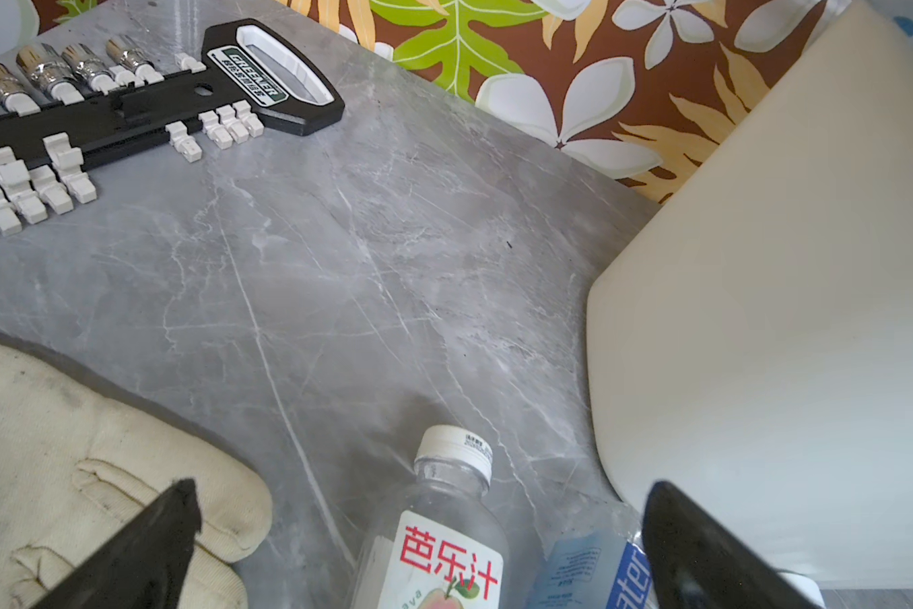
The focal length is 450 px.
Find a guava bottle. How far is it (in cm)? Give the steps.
Location: (435, 550)
Endpoints: (366, 541), (506, 563)
Apparent span = √((506 - 366)² + (563 - 541)²) = 142 px
Physical span ≈ 6.4 cm
Distance = focal length × physical span / apparent span = 450 × 6.4 / 142 = 20.3 cm
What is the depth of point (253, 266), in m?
0.29
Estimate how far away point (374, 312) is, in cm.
30.8
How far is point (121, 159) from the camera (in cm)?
30.5
